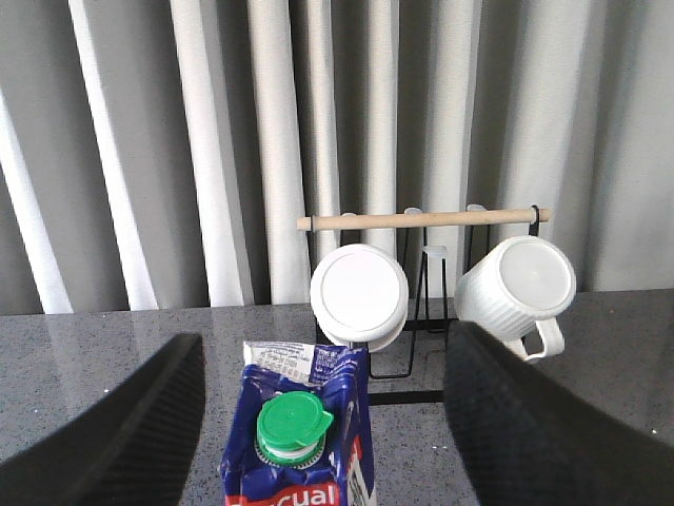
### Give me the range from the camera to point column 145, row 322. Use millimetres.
666

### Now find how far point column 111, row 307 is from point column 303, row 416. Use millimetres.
568

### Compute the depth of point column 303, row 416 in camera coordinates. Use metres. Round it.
0.23

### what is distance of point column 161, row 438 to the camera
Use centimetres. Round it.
9

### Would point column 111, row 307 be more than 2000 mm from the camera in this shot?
No.

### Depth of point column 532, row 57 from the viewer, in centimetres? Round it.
59

